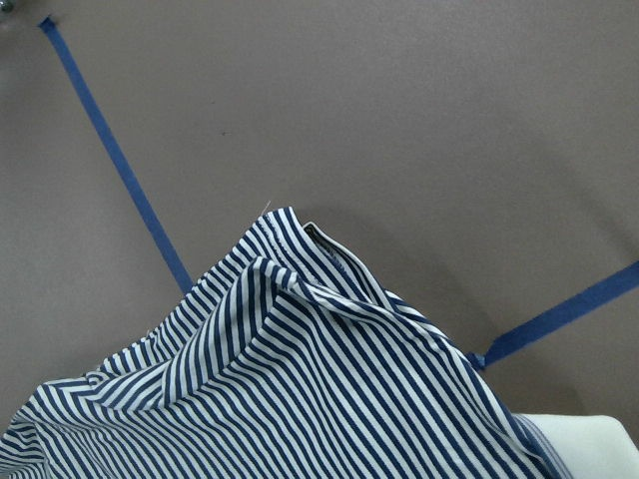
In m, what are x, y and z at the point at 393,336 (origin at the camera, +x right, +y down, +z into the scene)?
(0.036, 0.048, 0.226)

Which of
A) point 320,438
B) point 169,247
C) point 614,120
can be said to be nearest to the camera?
point 614,120

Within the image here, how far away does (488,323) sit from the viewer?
0.755 feet

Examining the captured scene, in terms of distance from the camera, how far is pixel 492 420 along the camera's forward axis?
0.673 ft

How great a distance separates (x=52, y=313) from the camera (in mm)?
327

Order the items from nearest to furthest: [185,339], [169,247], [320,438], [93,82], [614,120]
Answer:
1. [614,120]
2. [320,438]
3. [185,339]
4. [169,247]
5. [93,82]

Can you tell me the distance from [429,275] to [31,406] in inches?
10.14

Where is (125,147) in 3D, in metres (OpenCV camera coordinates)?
(-0.131, -0.061, 0.310)

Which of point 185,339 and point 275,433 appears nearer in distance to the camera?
point 275,433

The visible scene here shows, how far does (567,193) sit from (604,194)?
0.051 feet

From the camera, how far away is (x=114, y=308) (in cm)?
30.9

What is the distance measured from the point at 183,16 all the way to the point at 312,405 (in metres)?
0.252

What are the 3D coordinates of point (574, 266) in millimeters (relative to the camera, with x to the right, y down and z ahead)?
(120, 14, 218)

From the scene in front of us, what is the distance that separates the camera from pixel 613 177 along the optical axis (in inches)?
8.44

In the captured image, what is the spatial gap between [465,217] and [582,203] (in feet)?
0.174

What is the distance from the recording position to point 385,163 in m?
0.251

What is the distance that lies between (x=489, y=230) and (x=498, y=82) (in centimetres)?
7.5

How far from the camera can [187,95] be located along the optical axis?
11.59 inches

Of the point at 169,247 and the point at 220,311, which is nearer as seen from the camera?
the point at 220,311

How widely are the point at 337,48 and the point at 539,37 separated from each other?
0.105 m

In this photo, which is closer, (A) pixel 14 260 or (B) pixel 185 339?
(B) pixel 185 339

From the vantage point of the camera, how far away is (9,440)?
0.303 meters

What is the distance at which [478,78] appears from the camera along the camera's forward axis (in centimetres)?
23.6
